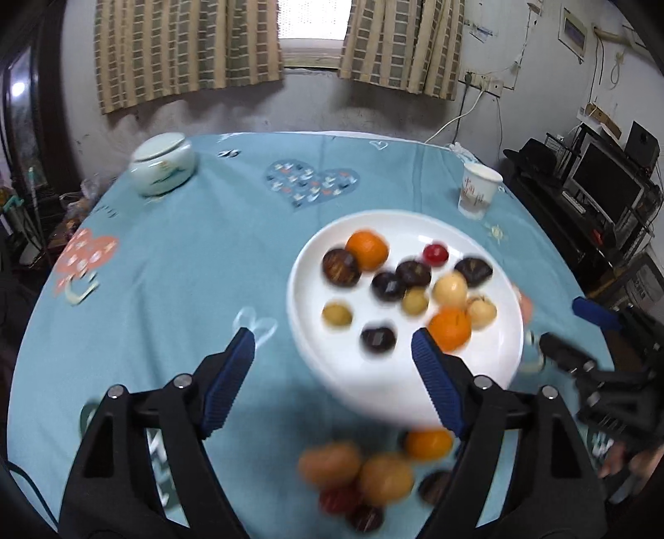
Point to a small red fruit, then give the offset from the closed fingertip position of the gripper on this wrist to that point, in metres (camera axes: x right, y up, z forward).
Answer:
[435,253], offset (0.123, 0.046, 0.155)

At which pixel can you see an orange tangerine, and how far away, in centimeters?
(367, 250), 26.2 centimeters

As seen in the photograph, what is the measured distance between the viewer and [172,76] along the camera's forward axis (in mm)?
650

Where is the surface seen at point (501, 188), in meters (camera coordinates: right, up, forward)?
(0.380, 0.168, 0.461)

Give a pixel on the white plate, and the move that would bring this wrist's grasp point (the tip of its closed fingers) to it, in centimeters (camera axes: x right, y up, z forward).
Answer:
(398, 385), offset (5.9, -7.3, 7.1)

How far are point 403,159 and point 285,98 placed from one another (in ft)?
2.18

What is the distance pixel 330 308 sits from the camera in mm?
228

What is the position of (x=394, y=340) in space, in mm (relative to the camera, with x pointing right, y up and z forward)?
(55, -68, 212)

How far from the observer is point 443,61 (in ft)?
2.14

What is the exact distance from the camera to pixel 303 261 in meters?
0.25

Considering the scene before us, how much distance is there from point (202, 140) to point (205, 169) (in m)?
0.17

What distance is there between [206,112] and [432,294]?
1.09 m

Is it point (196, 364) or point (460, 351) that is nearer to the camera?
point (196, 364)

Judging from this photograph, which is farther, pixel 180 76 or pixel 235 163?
pixel 180 76

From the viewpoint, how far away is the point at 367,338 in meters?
0.21

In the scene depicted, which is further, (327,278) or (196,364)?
(327,278)

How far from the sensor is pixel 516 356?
0.631 feet

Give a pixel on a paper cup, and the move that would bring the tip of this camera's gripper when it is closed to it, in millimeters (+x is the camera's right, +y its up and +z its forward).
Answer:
(479, 194), offset (240, 146, 225)

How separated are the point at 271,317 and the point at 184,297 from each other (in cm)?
10.2

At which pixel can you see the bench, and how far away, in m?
(187, 257), 0.282 m

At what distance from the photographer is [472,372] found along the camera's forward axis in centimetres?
20.9

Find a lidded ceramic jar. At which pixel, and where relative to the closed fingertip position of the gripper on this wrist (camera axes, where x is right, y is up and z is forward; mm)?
(161, 168), offset (-288, 195, 209)

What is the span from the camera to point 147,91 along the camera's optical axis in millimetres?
661
